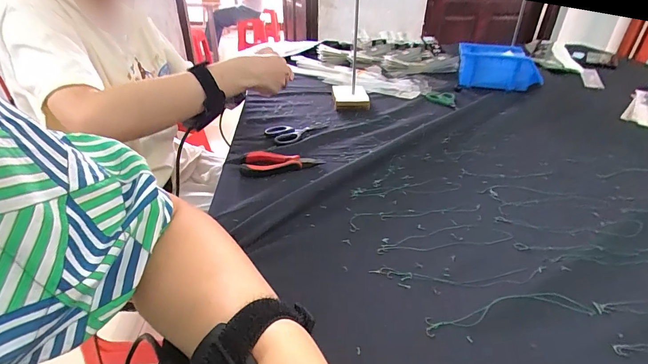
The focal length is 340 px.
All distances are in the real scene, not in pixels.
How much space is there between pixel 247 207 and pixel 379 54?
2.357ft

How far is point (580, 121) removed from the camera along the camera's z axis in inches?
25.74

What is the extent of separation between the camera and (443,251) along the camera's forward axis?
14.11 inches

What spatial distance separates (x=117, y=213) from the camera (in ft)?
0.748

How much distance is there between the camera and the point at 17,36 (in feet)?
1.498

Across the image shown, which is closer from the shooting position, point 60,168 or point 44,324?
point 44,324

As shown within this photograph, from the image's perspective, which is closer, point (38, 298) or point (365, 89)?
point (38, 298)

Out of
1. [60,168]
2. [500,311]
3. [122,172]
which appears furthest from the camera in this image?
[500,311]

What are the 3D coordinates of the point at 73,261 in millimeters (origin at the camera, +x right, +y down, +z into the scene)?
(-138, 44, 189)

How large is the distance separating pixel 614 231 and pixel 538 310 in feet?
0.546

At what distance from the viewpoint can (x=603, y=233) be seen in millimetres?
374

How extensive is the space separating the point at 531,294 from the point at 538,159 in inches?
11.15

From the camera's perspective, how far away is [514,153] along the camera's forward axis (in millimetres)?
536

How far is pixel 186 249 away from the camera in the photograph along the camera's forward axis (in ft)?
0.823

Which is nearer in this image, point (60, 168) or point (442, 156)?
point (60, 168)

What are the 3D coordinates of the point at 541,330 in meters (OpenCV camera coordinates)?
(0.176, 0.120, 0.278)

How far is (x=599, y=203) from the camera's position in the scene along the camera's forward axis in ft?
1.403

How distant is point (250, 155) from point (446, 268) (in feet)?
0.971

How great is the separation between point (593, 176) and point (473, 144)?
0.163 metres

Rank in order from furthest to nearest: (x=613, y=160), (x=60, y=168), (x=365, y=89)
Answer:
(x=365, y=89) > (x=613, y=160) > (x=60, y=168)

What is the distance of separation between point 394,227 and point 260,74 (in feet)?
1.022

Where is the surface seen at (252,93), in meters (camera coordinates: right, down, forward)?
(-0.150, -0.185, 0.719)

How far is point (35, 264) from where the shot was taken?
0.574ft
